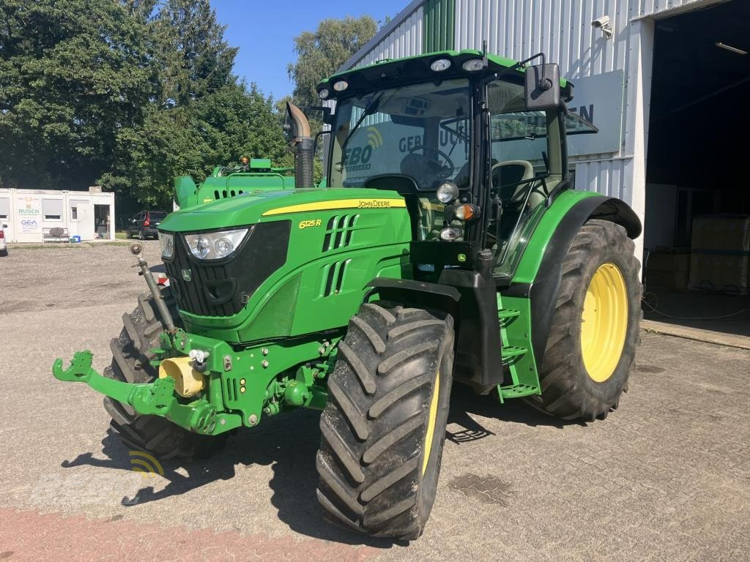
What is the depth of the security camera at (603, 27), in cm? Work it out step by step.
Edges: (598, 17), (609, 39)
Physical size ≈ 31.0 cm
Size in pixels = √((609 - 598)² + (39 - 17)²) = 25 px
Focal length ≈ 600 px
Distance = focal length · physical size / size in pixels = 600 · 31.0 / 25 = 744.0 cm
